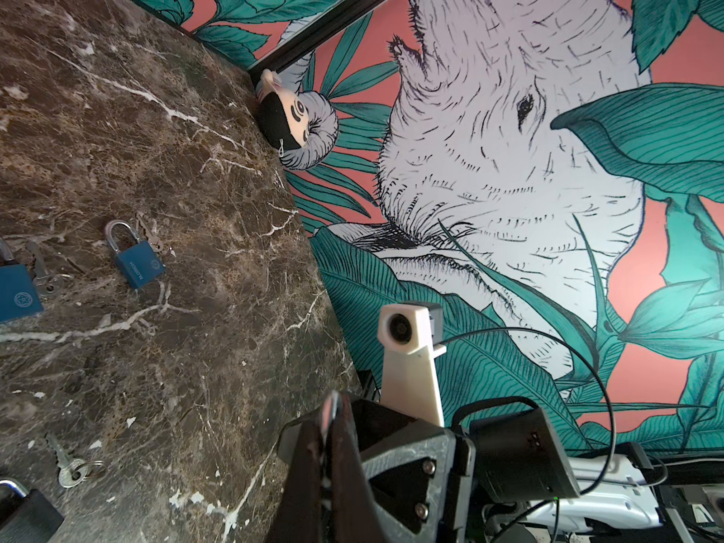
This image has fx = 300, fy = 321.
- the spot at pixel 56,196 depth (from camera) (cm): 23.3
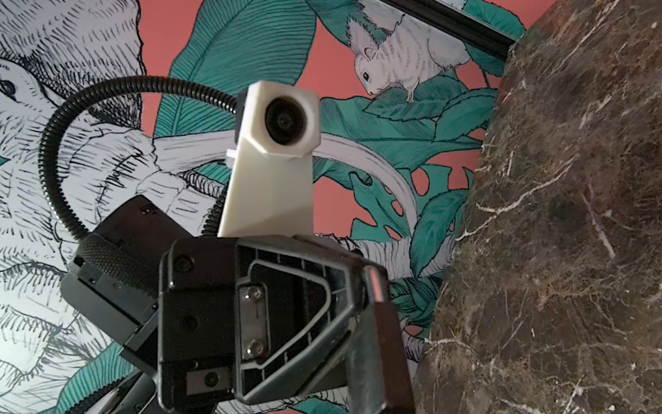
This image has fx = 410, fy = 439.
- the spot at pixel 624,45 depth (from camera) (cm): 38.0
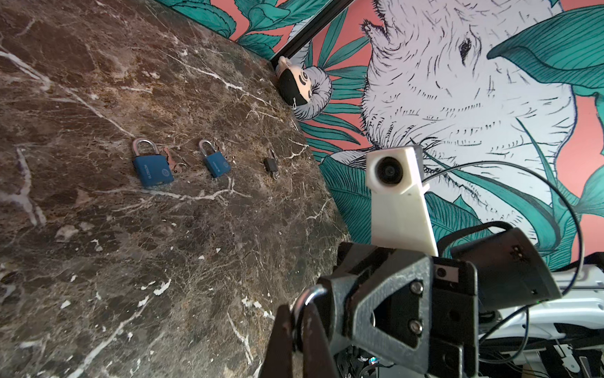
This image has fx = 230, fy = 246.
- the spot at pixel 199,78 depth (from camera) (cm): 45.4
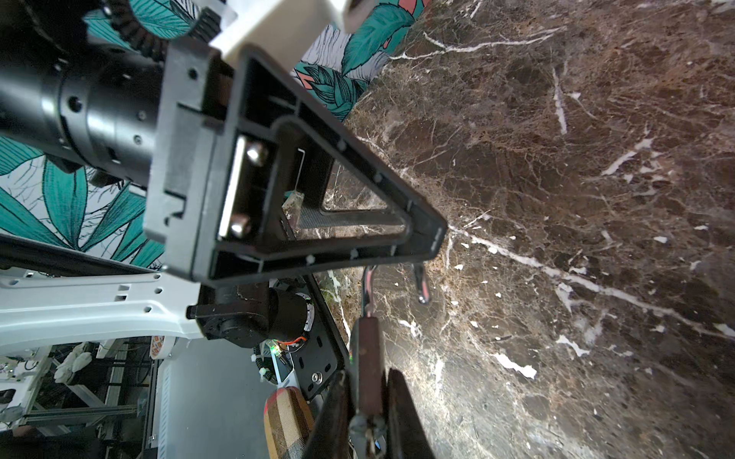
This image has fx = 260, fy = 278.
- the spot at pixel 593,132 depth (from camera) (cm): 23.6
